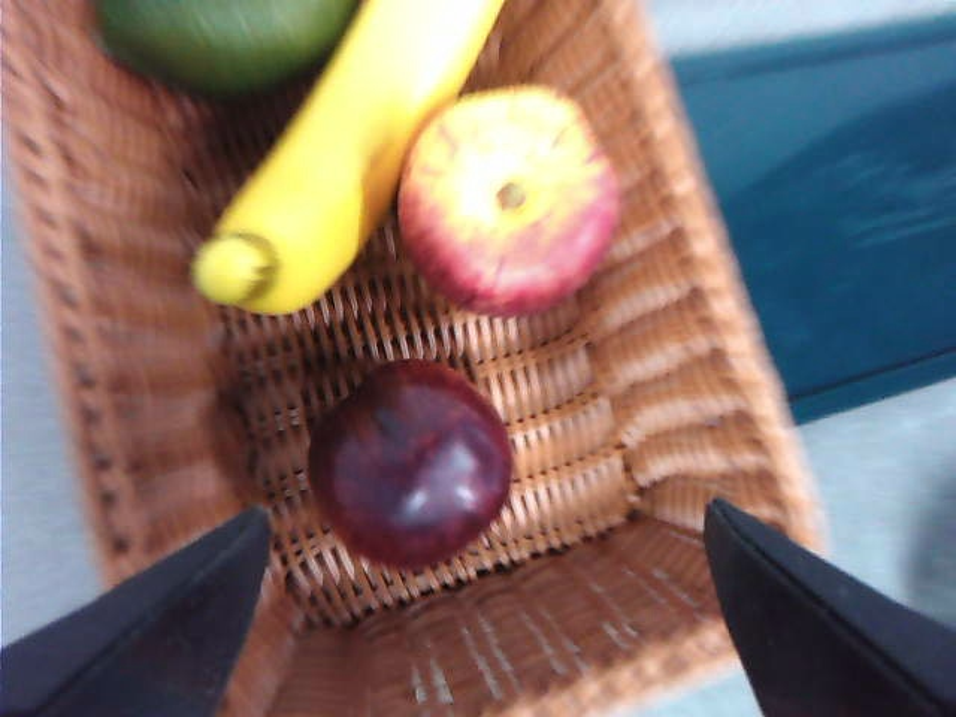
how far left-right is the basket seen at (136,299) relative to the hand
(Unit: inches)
left by 4.1 inches
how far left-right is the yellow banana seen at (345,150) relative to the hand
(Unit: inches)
left by 1.7 inches
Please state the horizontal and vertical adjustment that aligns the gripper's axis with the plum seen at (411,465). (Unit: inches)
left by 0.9 inches; down by 0.8 inches
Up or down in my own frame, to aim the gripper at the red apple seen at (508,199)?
up
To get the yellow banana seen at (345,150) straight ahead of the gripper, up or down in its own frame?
up
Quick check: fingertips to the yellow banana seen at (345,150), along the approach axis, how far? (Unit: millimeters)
110 millimeters
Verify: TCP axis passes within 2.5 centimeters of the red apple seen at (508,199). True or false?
false
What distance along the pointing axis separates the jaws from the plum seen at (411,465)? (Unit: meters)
0.057 meters
